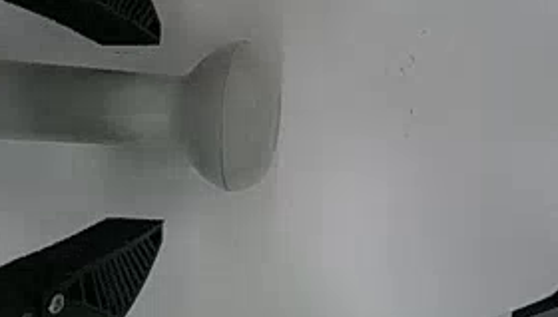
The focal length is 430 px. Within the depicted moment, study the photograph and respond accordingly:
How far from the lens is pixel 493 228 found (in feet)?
1.162

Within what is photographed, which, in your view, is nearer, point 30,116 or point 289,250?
point 30,116

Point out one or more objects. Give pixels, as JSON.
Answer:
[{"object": "scanner", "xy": [230, 116]}]

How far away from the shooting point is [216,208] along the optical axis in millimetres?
250

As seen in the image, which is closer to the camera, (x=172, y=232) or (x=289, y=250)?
(x=172, y=232)

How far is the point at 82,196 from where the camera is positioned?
0.721ft

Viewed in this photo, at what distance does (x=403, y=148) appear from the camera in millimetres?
302

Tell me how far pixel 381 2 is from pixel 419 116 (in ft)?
0.278

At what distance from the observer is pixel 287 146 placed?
0.263 meters

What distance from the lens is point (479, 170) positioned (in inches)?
13.33

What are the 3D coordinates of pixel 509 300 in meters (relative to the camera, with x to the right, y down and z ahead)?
(0.204, 0.125, 0.376)

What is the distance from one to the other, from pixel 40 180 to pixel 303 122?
0.465ft

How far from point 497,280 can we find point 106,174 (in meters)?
0.322

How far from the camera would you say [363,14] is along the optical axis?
0.274 metres

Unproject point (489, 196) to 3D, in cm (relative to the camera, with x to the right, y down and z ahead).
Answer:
(17.3, 3.1, 34.7)

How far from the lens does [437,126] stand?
1.027 ft

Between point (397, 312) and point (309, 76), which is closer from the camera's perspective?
point (309, 76)

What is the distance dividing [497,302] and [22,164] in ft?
1.204
